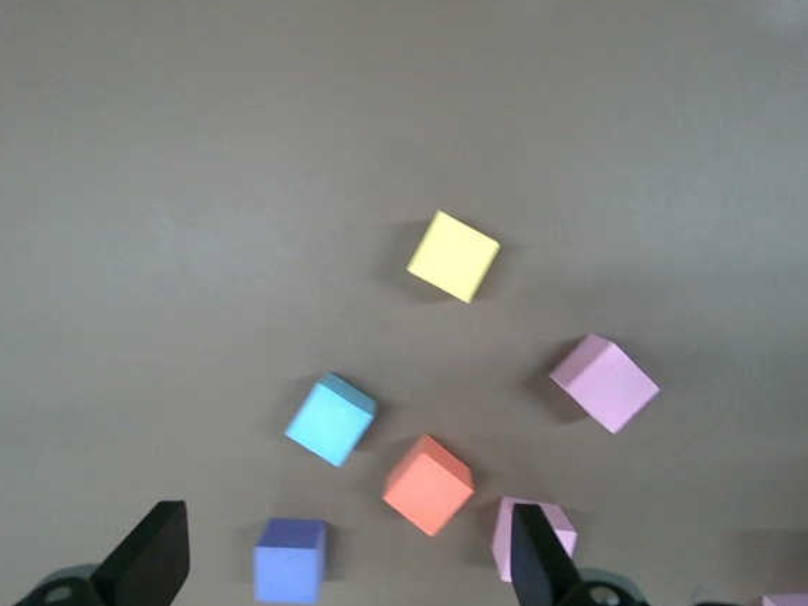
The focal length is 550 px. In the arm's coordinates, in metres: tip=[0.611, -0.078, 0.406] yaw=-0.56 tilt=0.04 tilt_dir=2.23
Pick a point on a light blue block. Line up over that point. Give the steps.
Light blue block: at (337, 413)
Spot straight below the gripper: (390, 358)
Offset right in the image ~ -0.049 m
Offset up in the image ~ -0.044 m
Image right, in the arm's axes = (cos(yaw), sin(yaw)) = (cos(-0.56), sin(-0.56)) = (0.847, -0.531)
Image up, in the arm's axes = (-sin(yaw), cos(yaw)) = (0.531, 0.847)
Move = offset right * image right + offset up * image up = -0.049 * (0.847, -0.531) + (-0.044) * (0.531, 0.847) = (-0.065, -0.011) m
Target = tip + move = (0.611, -0.078) + (-0.065, -0.011) = (0.546, -0.089) m
Length of the move = sqrt((-0.065)**2 + (-0.011)**2) = 0.066 m
Lined up to begin with (within 0.02 m)? 0.066 >= 0.02, so no
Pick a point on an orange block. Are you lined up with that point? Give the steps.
Orange block: at (428, 487)
Spot straight below the gripper: (390, 358)
Offset right in the image ~ 0.035 m
Offset up in the image ~ -0.118 m
Image right, in the arm's axes = (cos(yaw), sin(yaw)) = (cos(-0.56), sin(-0.56)) = (0.847, -0.531)
Image up, in the arm's axes = (-sin(yaw), cos(yaw)) = (0.531, 0.847)
Move = offset right * image right + offset up * image up = 0.035 * (0.847, -0.531) + (-0.118) * (0.531, 0.847) = (-0.033, -0.119) m
Target = tip + move = (0.611, -0.078) + (-0.033, -0.119) = (0.578, -0.197) m
Length of the move = sqrt((-0.033)**2 + (-0.119)**2) = 0.123 m
Lined up (within 0.02 m)? 0.123 >= 0.02, so no
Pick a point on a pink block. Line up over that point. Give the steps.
Pink block: at (598, 376)
Spot straight below the gripper: (390, 358)
Offset right in the image ~ 0.192 m
Offset up in the image ~ -0.013 m
Image right, in the arm's axes = (cos(yaw), sin(yaw)) = (cos(-0.56), sin(-0.56)) = (0.847, -0.531)
Image up, in the arm's axes = (-sin(yaw), cos(yaw)) = (0.531, 0.847)
Move = offset right * image right + offset up * image up = 0.192 * (0.847, -0.531) + (-0.013) * (0.531, 0.847) = (0.156, -0.113) m
Target = tip + move = (0.611, -0.078) + (0.156, -0.113) = (0.767, -0.191) m
Length of the move = sqrt(0.156**2 + (-0.113)**2) = 0.193 m
Lined up to begin with (within 0.02 m)? 0.193 >= 0.02, so no
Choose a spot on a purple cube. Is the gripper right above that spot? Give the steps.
Purple cube: at (288, 554)
Spot straight below the gripper: (390, 358)
Offset right in the image ~ -0.102 m
Offset up in the image ~ -0.186 m
Image right, in the arm's axes = (cos(yaw), sin(yaw)) = (cos(-0.56), sin(-0.56)) = (0.847, -0.531)
Image up, in the arm's axes = (-sin(yaw), cos(yaw)) = (0.531, 0.847)
Move = offset right * image right + offset up * image up = -0.102 * (0.847, -0.531) + (-0.186) * (0.531, 0.847) = (-0.185, -0.103) m
Target = tip + move = (0.611, -0.078) + (-0.185, -0.103) = (0.426, -0.181) m
Length of the move = sqrt((-0.185)**2 + (-0.103)**2) = 0.212 m
Lined up (within 0.02 m)? 0.212 >= 0.02, so no
